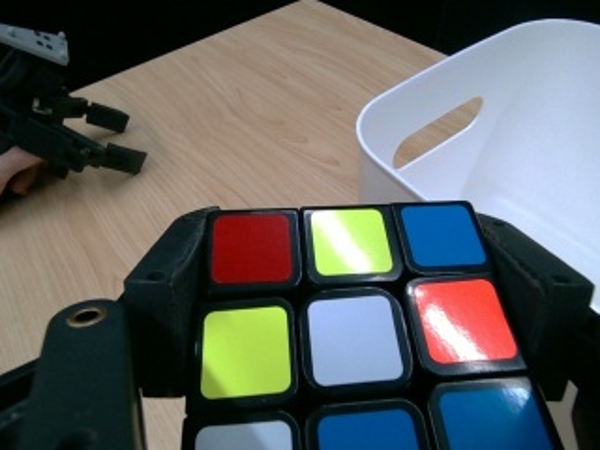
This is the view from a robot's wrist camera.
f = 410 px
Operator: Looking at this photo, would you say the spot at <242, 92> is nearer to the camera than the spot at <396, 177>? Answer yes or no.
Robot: No
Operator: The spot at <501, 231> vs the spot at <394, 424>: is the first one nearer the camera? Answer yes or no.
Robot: No
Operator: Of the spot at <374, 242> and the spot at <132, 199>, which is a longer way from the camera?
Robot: The spot at <132, 199>.
